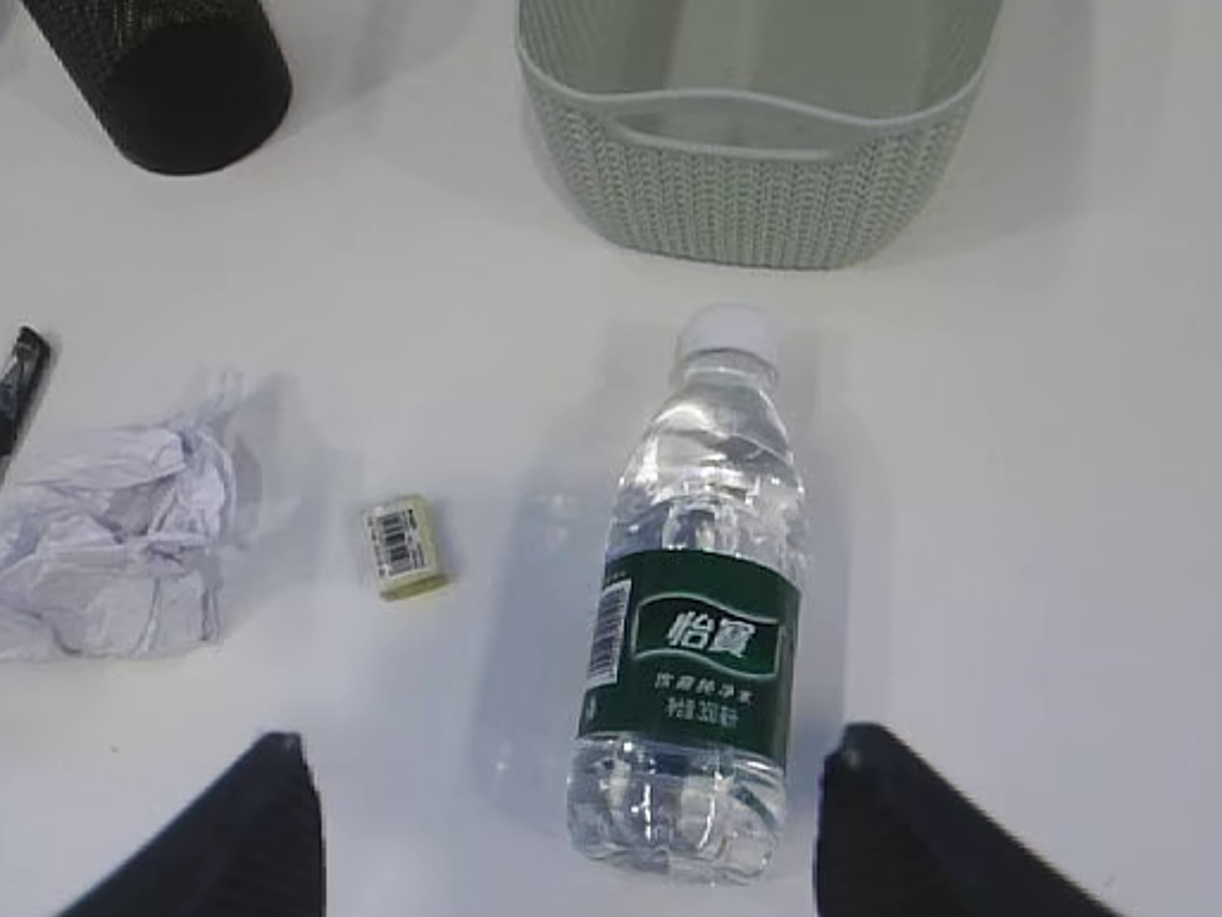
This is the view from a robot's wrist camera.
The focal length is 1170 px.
Which is the narrower of the two in the real world, the green label or the small eraser?
1: the small eraser 2: the green label
1
For moving the green woven basket at (727, 127) to the green label, state the direction in the image: up or down.
1: down 2: up
1
Moving the green label horizontally to reach the small eraser: right or left?
1: right 2: left
2
If you use the small eraser as a reference, is the bottle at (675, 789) on the left or the right in the photo?
1: right 2: left
1
